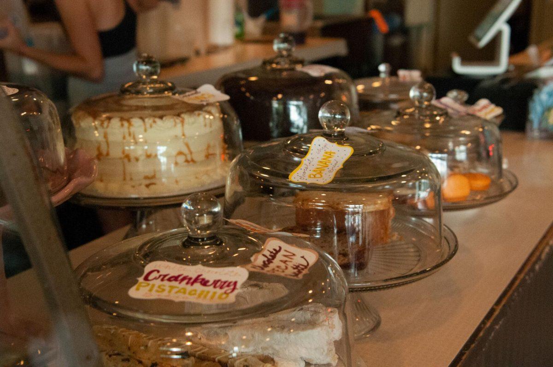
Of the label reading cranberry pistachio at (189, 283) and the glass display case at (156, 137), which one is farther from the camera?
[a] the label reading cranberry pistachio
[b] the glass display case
[b]
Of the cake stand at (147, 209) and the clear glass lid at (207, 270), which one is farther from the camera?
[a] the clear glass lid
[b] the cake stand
[b]
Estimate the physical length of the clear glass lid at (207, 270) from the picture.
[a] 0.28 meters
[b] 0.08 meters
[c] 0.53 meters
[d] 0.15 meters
[a]
